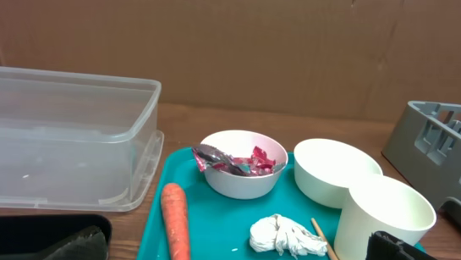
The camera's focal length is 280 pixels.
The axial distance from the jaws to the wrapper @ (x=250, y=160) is 23.2 cm.
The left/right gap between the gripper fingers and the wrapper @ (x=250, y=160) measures 1.6 cm right.
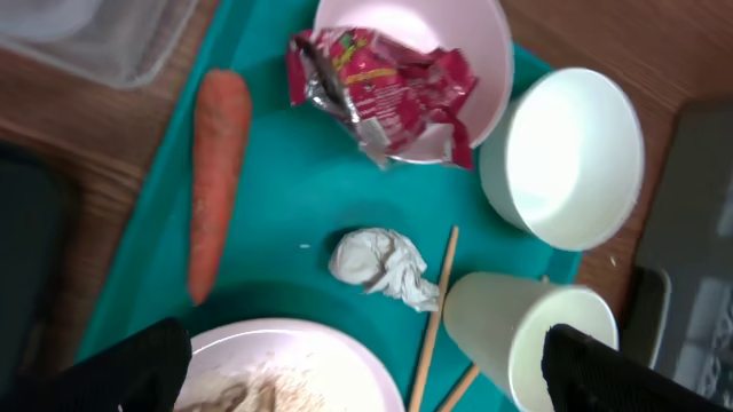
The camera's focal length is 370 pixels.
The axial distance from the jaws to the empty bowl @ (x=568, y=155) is 20.5 cm.
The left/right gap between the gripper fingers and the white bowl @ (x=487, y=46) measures 6.9 cm right.
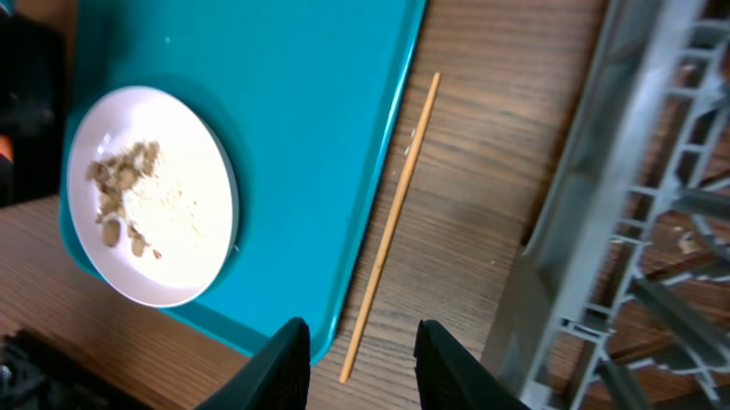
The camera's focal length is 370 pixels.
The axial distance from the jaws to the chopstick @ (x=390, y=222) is 16.3 cm.
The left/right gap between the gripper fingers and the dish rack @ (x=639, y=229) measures 15.0 cm right.
